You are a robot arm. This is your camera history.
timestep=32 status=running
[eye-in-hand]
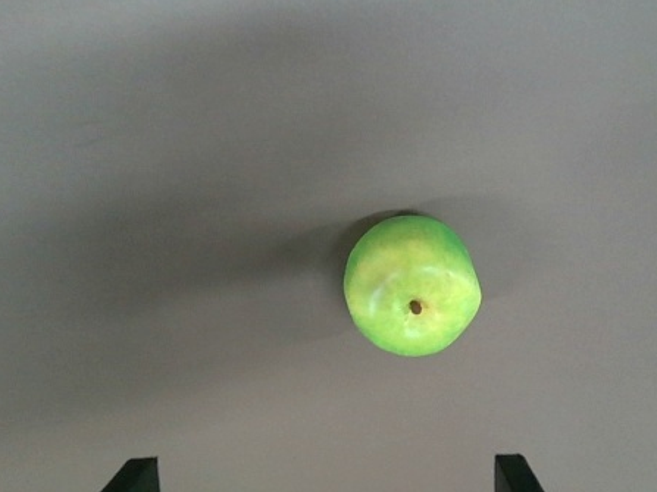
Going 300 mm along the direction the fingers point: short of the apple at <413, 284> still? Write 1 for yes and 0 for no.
0
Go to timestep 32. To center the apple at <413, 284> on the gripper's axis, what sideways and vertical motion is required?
39 mm right, 28 mm up
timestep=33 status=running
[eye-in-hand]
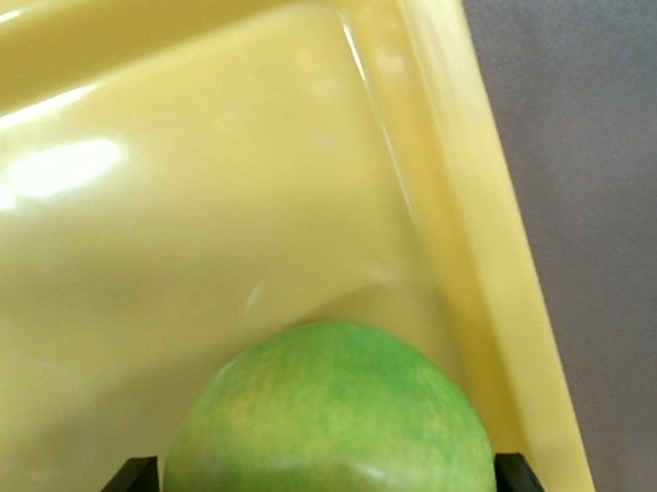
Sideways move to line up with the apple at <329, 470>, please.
3 mm right
